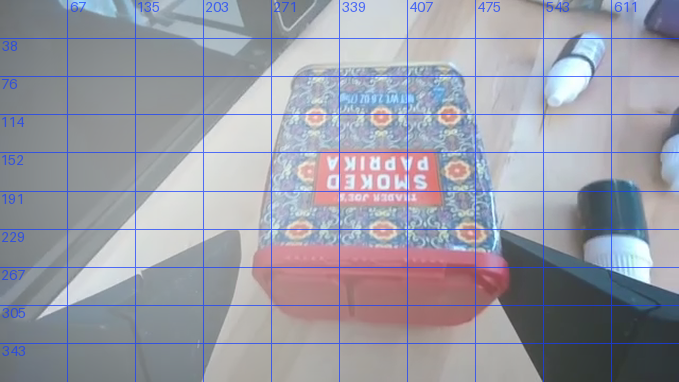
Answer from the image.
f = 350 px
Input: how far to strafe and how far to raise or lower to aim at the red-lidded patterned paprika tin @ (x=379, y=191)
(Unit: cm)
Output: 0.1 cm to the right, 2.1 cm up
